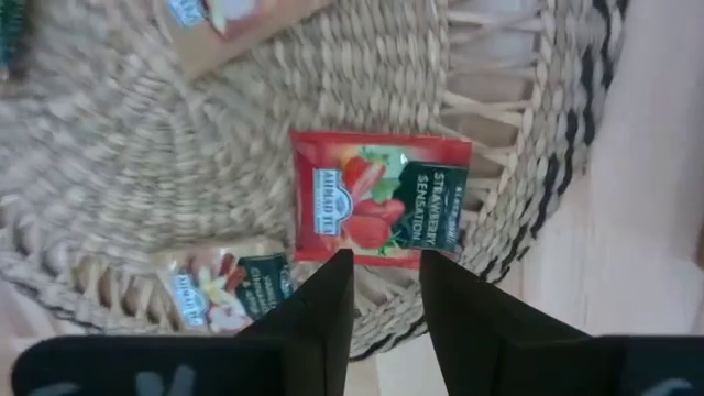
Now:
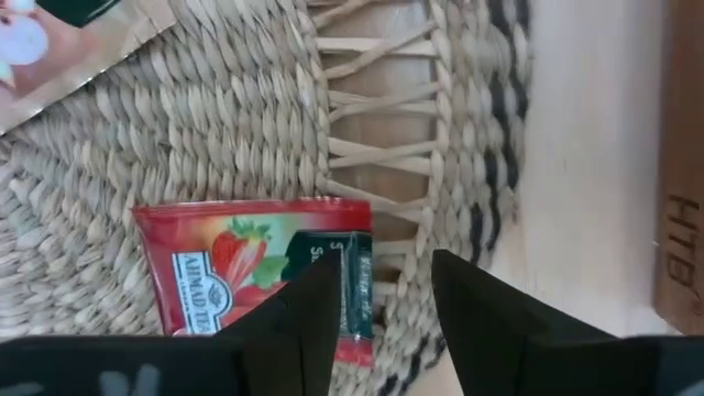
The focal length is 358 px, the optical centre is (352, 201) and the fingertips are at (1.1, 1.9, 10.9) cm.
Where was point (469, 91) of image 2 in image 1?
[564, 62]
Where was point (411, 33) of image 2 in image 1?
[525, 12]
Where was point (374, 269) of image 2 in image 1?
[464, 198]
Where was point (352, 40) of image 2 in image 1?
[476, 14]
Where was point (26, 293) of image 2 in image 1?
[201, 189]
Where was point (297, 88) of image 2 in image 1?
[426, 50]
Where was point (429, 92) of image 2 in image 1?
[531, 61]
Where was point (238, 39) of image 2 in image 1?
[387, 8]
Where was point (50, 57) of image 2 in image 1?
[253, 15]
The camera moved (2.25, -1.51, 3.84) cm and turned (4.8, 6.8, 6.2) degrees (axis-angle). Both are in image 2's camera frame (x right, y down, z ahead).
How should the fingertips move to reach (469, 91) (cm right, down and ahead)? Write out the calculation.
Match in image 1: (564, 62)
Lens distortion: small, but the parallax is too slight for a reliable depth
Estimated depth ≈ 10.5 cm
Right of the camera = (x − centre x) × depth ÷ focal length = (469 − 352) × 10.5 ÷ 358 = 3.4 cm
Down from the camera = (y − centre y) × depth ÷ focal length = (91 − 201) × 10.5 ÷ 358 = -3.2 cm
From the fingertips = (right, down, depth) − fingertips = (3.4, -3.2, 10.5) − (1.1, 1.9, 10.9) = (2.3, -5.1, -0.4) cm
If I closed now, would that point be between the fingertips? no
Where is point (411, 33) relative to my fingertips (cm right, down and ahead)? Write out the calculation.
Match in image 1: (525, 12)
Lens distortion: small
Corrected for the turn = (525, 12) rotated by (-4.8, -6.8, -6.2) degrees = (452, 42)
Parallax in x = 452 − 411 = 41 px
Pixels from centre = 452 − 352 = 100 px
Depth = (focal length × move right − pixels from centre × move ahead) ÷ parallax = (358 × 2.25 − 100 × 3.84) ÷ 41 = (805.5 − 384) ÷ 41 = 421.5 ÷ 41 = 10.3 cm
Right of the camera = (x − centre x) × depth ÷ focal length = (411 − 352) × 10.3 ÷ 358 = 1.7 cm
Down from the camera = (y − centre y) × depth ÷ focal length = (33 − 201) × 10.3 ÷ 358 = -4.8 cm
From the fingertips = (right, down, depth) − fingertips = (1.7, -4.8, 10.3) − (1.1, 1.9, 10.9) = (0.6, -6.7, -0.6) cm
If I closed now, would that point be between the fingertips? no
